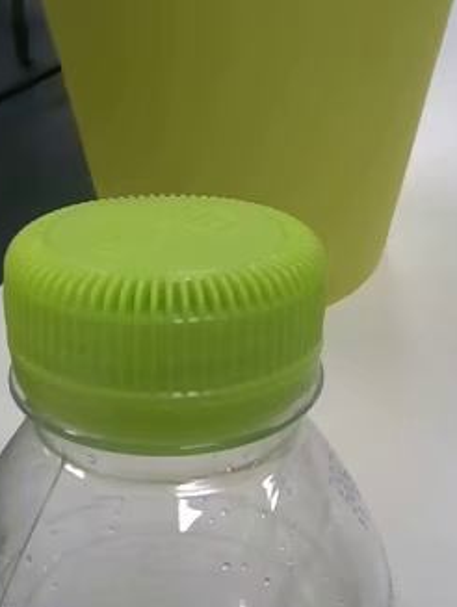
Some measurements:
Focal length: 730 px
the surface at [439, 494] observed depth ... 299 millimetres
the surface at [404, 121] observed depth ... 340 millimetres
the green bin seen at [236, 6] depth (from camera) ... 272 millimetres
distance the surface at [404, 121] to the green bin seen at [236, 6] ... 103 millimetres
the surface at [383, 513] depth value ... 293 millimetres
